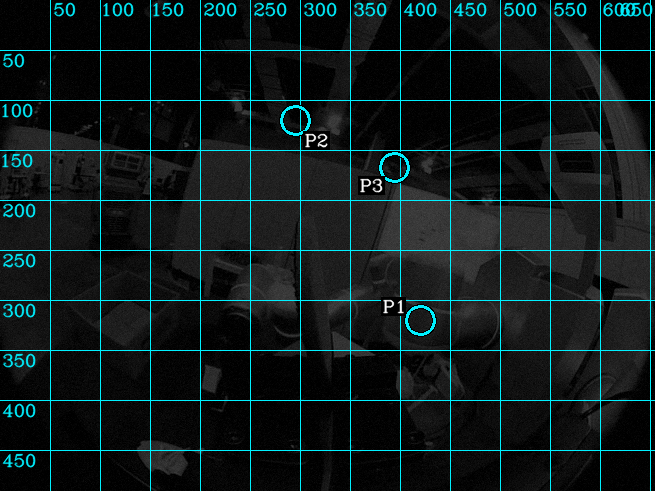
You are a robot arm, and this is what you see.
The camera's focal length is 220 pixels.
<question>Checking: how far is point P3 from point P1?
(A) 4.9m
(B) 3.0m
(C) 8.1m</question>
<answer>(C)</answer>
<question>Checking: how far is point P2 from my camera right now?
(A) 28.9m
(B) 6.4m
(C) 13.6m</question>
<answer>(B)</answer>
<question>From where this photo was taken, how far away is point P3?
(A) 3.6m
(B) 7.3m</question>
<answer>(B)</answer>
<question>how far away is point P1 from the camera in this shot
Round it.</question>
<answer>0.3m</answer>
